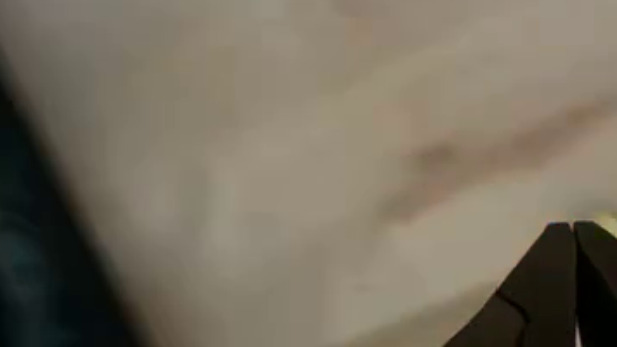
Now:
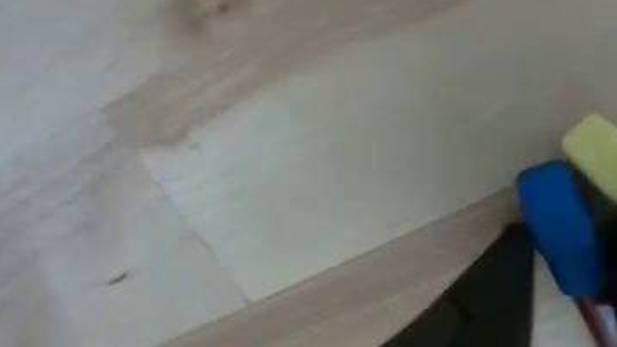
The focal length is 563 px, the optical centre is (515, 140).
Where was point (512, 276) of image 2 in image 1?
on the gripper
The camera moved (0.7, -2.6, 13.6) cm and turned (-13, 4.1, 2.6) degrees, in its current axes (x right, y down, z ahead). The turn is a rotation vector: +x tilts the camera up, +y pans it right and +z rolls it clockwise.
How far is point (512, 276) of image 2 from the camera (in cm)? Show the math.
Match in image 1: it moves with the camera, so can't triangulate
Depth by eye: about 8.0 cm
